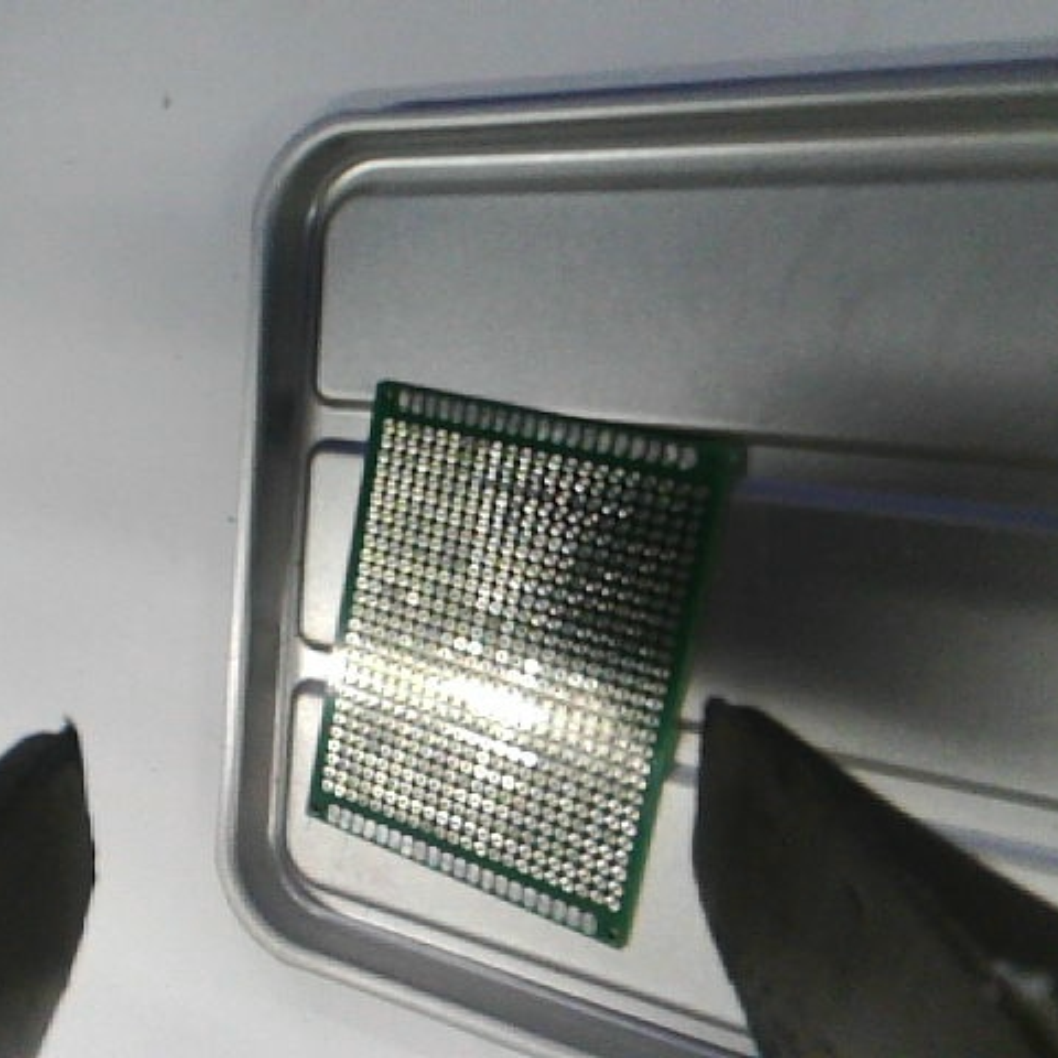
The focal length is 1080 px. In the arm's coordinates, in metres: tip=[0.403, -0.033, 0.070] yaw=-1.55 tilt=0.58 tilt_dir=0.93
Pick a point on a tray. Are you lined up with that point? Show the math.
Tray: pixel (825, 270)
Where the gripper would land: (577, 698)
Gap right in the image ≈ 0.036 m
Gap up in the image ≈ 0.062 m
Image right, in the arm's axes = (cos(yaw), sin(yaw)) = (cos(-1.55), sin(-1.55)) = (0.021, -1.000)
Image up, in the arm's axes = (-sin(yaw), cos(yaw)) = (1.000, 0.021)
Move = gap right × image right + gap up × image up = 0.036 × (0.021, -1.000) + 0.062 × (1.000, 0.021) = (0.063, -0.035) m
Goal = tip + move = (0.403, -0.033) + (0.063, -0.035) = (0.466, -0.068) m
Length of the move = √(0.063² + (-0.035)²) = 0.072 m
Lined up (within 0.02 m)? 0.072 ≥ 0.02, so no
